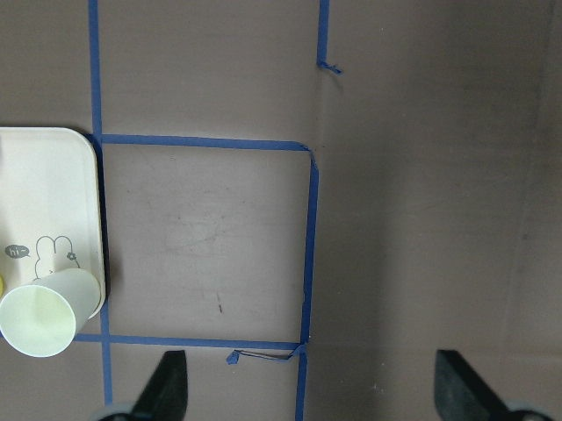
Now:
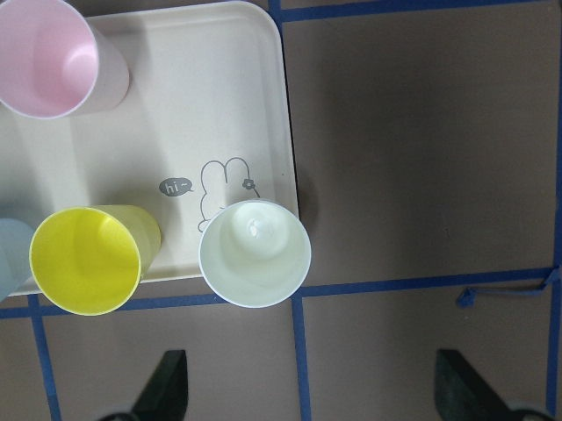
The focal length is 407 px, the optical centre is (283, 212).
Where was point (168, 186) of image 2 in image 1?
[11, 250]
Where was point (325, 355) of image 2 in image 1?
[126, 387]
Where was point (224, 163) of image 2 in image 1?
[53, 239]
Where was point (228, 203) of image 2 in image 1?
[56, 269]
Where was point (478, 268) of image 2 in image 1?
[243, 337]
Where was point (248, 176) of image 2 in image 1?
[71, 250]
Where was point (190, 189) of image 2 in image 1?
[28, 255]
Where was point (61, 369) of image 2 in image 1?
out of view
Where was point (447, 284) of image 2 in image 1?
[219, 346]
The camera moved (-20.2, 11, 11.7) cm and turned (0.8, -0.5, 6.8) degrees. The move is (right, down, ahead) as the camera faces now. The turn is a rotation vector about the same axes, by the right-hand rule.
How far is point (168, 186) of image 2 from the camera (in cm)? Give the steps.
Match in image 1: (11, 250)
Lens distortion: small
Corrected for the turn = (11, 250) rotated by (-0.8, 0.5, -6.8) degrees = (22, 287)
Shift in x = 22 − 168 = -146 px
Pixels from centre = 22 − 283 = -261 px
Depth = (focal length × move right − pixels from centre × move ahead) ÷ shift = (407 × (-20.2) − (-261) × 11.7) ÷ (-146) = (-8221.4 − (-3053.7)) ÷ (-146) = -5167.7 ÷ (-146) = 35.4 cm
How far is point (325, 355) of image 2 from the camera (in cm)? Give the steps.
Match in image 1: (126, 387)
Lens distortion: small
Corrected for the turn = (126, 387) rotated by (-0.8, 0.5, -6.8) degrees = (151, 410)
Shift in x = 151 − 325 = -174 px
Pixels from centre = 151 − 283 = -132 px
Depth = (focal length × move right − pixels from centre × move ahead) ÷ shift = (407 × (-20.2) − (-132) × 11.7) ÷ (-174) = (-8221.4 − (-1544.4)) ÷ (-174) = -6677 ÷ (-174) = 38.4 cm
